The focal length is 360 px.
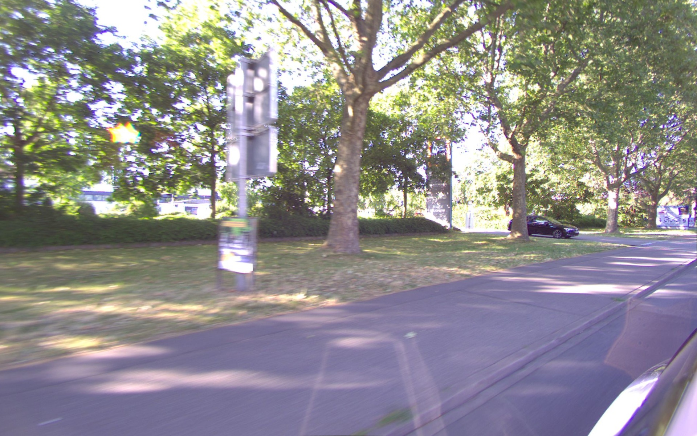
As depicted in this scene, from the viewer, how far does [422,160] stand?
26.5 m

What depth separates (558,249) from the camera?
48.5ft

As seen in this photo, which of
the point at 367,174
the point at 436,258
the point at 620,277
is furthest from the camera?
the point at 367,174

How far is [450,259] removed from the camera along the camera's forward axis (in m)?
10.7

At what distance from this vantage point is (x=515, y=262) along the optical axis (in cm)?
1044

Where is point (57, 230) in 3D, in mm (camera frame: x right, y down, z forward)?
(-9722, 555, 12222)

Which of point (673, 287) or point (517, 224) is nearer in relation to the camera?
point (673, 287)

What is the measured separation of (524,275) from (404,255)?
408 centimetres

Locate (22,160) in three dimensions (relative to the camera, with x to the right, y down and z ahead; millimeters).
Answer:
(-11565, -1832, 12973)

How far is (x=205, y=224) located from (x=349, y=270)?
958 cm

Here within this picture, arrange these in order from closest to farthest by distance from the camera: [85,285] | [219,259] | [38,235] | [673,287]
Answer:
[219,259] → [85,285] → [673,287] → [38,235]

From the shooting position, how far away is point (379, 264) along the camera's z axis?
9224 millimetres

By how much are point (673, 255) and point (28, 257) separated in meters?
21.6

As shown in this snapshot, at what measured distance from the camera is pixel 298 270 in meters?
8.17

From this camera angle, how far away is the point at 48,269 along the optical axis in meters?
8.20

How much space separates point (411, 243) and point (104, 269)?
499 inches

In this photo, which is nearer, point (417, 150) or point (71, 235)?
point (71, 235)

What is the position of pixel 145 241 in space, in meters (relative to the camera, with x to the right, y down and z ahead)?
(-7.63, 1.02, 13.88)

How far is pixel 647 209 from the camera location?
49792mm

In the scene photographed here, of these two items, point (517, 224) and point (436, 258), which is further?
point (517, 224)

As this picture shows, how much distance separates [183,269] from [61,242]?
22.4 ft

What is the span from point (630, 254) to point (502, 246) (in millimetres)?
4699

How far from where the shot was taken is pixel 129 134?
59.4 ft
